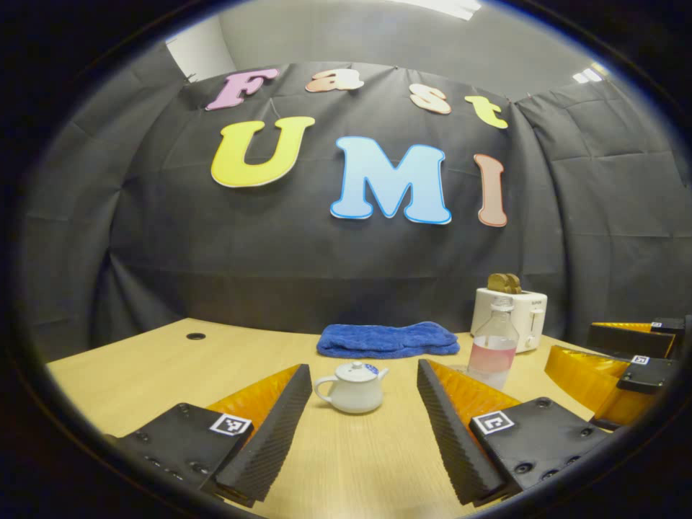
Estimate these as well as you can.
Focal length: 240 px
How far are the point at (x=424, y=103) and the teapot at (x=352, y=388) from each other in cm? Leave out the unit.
109.1
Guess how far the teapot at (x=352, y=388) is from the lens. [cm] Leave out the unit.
27.5
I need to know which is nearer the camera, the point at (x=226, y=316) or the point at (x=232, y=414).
point at (x=232, y=414)
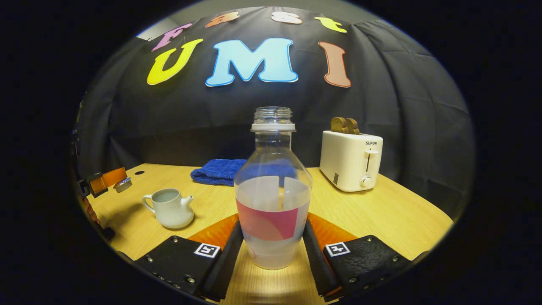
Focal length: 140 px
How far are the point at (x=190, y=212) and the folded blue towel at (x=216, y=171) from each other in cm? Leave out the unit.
20.0
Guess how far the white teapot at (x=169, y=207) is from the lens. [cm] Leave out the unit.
14.8
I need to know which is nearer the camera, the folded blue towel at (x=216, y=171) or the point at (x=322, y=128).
folded blue towel at (x=216, y=171)
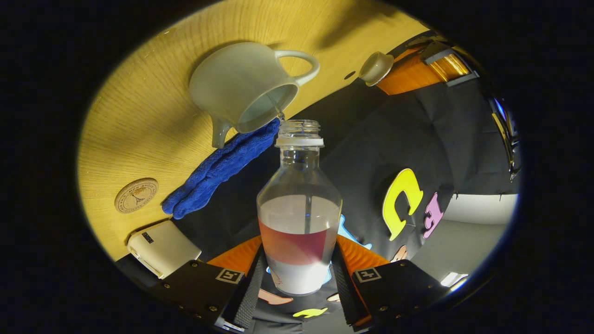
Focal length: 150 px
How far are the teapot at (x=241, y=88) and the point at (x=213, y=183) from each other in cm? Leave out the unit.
27.2
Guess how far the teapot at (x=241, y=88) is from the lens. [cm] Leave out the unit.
7.0
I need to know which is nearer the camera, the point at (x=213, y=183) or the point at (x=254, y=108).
point at (x=254, y=108)
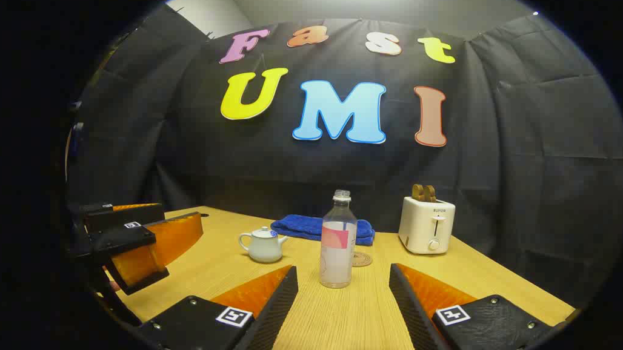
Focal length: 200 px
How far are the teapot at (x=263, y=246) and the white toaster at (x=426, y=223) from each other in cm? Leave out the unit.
40.1
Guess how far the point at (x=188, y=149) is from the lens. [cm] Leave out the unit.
80.0
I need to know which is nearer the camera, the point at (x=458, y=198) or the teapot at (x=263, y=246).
teapot at (x=263, y=246)
